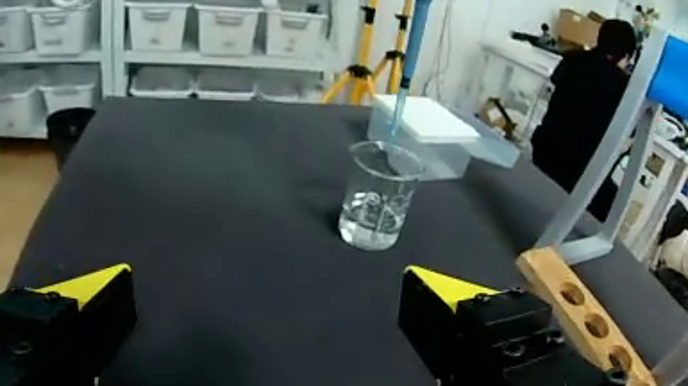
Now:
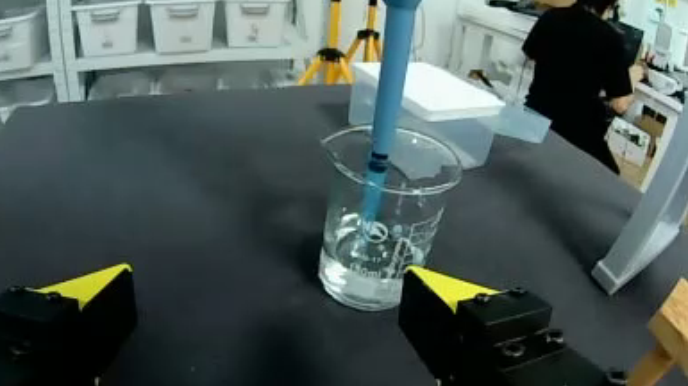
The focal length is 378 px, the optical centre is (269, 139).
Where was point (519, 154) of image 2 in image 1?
[491, 175]
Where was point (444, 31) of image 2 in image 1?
[467, 58]
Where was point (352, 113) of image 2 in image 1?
[371, 131]
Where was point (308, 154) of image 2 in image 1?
[330, 160]
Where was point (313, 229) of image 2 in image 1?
[337, 203]
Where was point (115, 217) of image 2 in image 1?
[209, 184]
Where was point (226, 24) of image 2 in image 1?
[266, 33]
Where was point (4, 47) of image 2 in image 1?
[57, 32]
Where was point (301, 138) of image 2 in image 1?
[326, 146]
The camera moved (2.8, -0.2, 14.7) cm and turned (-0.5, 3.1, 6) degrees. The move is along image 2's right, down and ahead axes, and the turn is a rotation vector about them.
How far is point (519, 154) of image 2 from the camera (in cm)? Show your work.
Match in image 1: (491, 175)
Lens distortion: too large to triangulate
Depth: about 34.6 cm
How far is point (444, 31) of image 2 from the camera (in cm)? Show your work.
Match in image 1: (467, 58)
Lens distortion: too large to triangulate
Depth: about 240.6 cm
